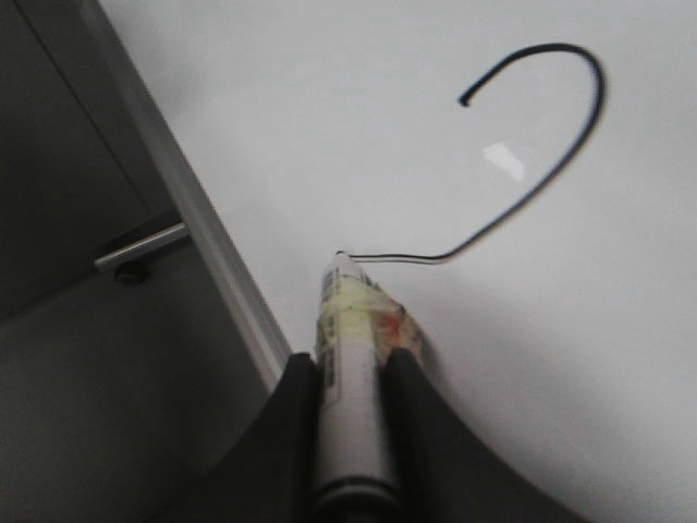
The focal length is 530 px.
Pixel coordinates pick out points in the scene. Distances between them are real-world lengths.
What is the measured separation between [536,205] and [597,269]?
0.03 meters

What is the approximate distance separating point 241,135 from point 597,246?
164 mm

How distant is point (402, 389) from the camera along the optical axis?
0.315 feet

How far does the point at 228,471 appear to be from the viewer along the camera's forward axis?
0.07 metres

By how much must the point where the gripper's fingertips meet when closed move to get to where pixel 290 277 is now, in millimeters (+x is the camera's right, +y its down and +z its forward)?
(-26, -21, 97)

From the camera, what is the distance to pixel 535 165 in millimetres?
158

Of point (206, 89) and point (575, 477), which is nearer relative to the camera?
point (575, 477)

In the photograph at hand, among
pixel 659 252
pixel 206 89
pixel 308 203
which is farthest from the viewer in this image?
pixel 206 89

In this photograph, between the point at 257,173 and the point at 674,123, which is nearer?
the point at 674,123

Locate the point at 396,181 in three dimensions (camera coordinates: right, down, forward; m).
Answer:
(0.015, -0.024, 0.186)

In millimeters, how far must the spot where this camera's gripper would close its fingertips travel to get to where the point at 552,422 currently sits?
63

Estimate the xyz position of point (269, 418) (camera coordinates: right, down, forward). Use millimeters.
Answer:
(-14, 27, 87)

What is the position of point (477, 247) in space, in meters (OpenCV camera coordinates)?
(0.038, -0.001, 0.164)

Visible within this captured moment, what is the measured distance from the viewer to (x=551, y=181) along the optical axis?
0.15m

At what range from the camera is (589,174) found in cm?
14.8

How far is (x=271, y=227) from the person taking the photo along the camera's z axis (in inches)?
8.84

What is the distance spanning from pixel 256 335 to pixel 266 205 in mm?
55

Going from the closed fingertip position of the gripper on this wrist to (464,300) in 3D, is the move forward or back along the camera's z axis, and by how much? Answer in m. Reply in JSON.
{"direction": "forward", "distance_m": 0.048}

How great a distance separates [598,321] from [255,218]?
0.14m

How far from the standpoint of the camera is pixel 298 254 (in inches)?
8.34

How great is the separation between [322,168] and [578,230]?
100 mm

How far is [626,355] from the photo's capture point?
0.445 feet

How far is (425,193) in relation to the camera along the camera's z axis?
0.18m

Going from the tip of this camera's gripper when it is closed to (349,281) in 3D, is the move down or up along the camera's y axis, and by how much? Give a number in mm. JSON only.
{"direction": "up", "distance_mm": 24}

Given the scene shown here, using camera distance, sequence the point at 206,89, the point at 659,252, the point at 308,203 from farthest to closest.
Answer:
the point at 206,89 > the point at 308,203 > the point at 659,252

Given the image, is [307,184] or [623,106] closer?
[623,106]
